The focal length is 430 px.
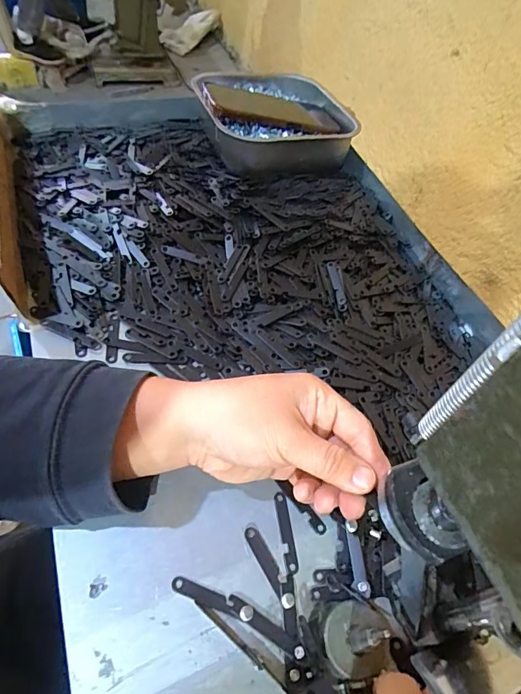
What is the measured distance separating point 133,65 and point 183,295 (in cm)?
238.6

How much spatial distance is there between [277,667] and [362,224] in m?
0.41

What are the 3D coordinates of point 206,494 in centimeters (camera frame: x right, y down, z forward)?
(-3.7, 10.2, 30.7)

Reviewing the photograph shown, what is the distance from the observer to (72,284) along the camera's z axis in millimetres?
396

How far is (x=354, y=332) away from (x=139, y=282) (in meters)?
0.20

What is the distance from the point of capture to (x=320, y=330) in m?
0.39

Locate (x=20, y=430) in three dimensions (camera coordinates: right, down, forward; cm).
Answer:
(-13.4, 4.6, 25.1)

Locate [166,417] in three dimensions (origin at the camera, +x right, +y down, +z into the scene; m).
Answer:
(-0.053, 0.040, 0.253)

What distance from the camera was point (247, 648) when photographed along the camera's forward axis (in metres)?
0.26

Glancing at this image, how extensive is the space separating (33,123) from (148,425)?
460mm

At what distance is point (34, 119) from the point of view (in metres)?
0.52

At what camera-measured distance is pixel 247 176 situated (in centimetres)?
48.9

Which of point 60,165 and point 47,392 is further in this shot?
point 60,165

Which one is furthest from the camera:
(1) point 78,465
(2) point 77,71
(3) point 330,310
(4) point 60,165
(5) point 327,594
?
(2) point 77,71

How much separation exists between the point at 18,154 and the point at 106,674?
50.5 cm

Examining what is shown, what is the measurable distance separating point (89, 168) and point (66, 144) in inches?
2.17

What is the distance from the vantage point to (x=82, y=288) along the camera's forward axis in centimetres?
39.4

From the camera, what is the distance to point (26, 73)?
2.06m

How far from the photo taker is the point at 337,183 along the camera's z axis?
51.4cm

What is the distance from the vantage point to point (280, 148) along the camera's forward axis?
0.47m

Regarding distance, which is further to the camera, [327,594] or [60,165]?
[60,165]

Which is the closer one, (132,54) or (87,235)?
(87,235)

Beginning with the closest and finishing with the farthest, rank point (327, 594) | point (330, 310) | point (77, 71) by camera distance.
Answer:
point (327, 594)
point (330, 310)
point (77, 71)
